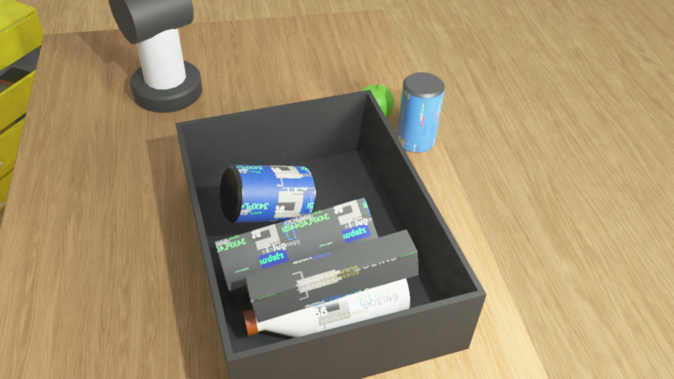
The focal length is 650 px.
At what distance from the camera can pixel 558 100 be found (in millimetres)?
2539

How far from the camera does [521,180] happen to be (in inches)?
87.47

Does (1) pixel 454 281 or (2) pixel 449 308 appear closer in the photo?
(2) pixel 449 308

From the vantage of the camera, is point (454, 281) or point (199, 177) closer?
point (454, 281)

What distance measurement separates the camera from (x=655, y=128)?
7.994ft

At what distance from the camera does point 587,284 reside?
1.920m

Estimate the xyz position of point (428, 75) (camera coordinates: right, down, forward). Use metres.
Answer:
(0.146, -0.182, 1.034)

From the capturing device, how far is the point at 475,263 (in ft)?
3.040

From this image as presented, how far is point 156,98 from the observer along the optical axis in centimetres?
111.7

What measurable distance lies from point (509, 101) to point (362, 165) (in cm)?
162.4

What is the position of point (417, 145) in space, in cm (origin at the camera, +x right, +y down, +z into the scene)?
(13.3, -7.3, 107.0)

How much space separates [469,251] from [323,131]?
0.966 ft

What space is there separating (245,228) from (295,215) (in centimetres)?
13.5

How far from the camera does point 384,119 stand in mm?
957

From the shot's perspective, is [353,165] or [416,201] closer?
[416,201]

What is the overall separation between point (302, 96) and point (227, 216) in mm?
415

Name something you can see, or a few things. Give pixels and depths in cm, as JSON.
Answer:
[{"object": "can", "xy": [266, 193], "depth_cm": 81.5}, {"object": "box", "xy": [332, 275], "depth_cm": 75.2}]

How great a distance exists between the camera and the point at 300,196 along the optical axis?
33.02 inches
